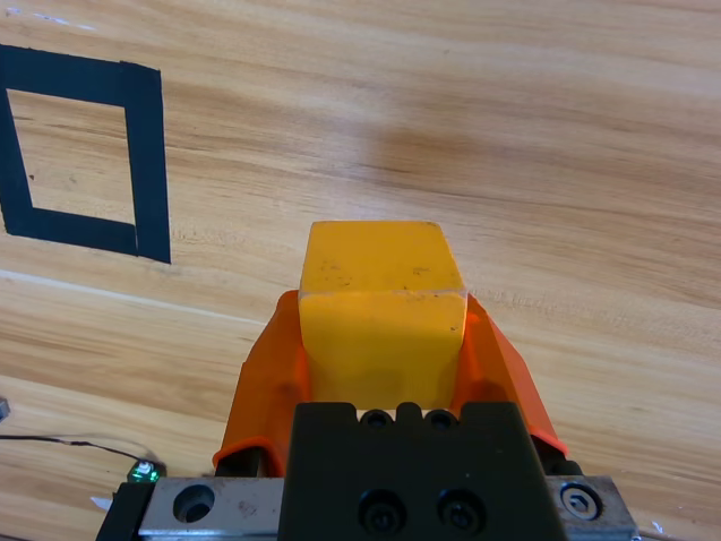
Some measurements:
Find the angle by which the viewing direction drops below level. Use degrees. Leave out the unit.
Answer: 63
